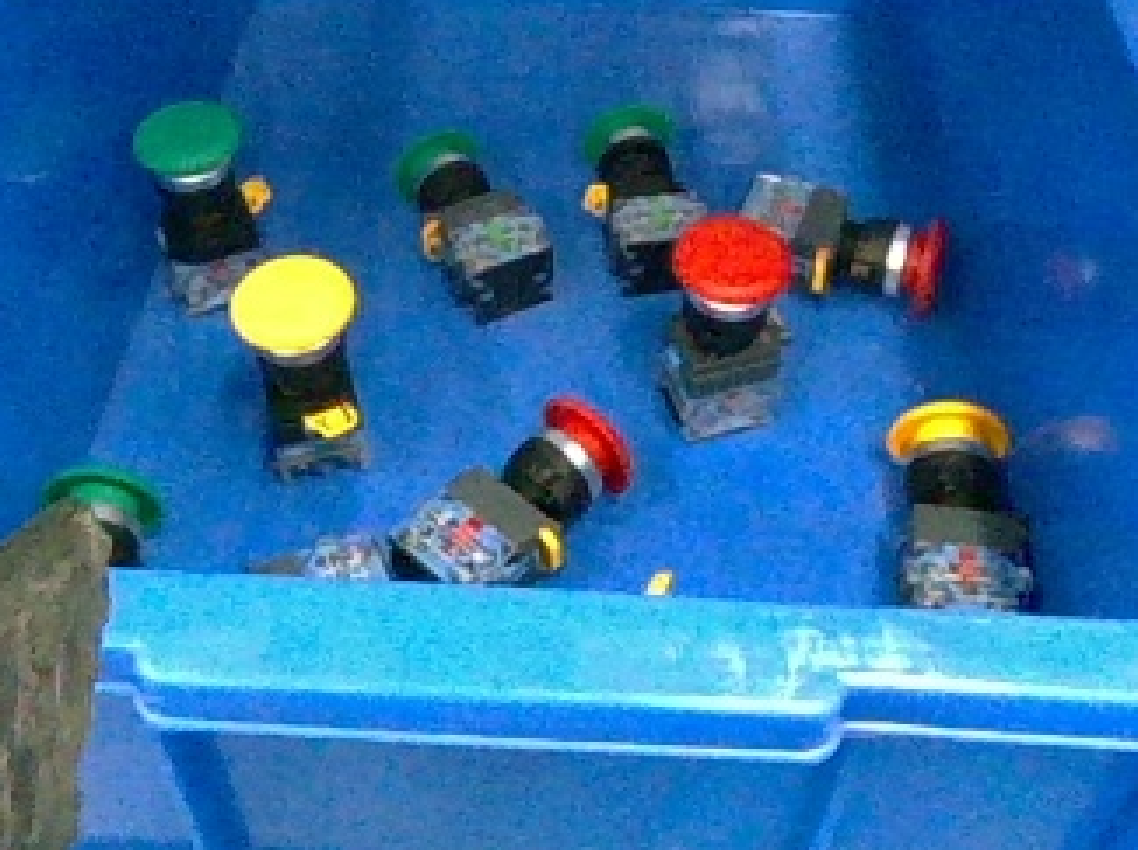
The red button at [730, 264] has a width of 3.9cm.
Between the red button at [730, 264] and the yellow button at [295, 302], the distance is 14.5cm.
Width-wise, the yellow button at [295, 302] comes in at 4.1cm.
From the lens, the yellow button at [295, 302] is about 45.7cm away.
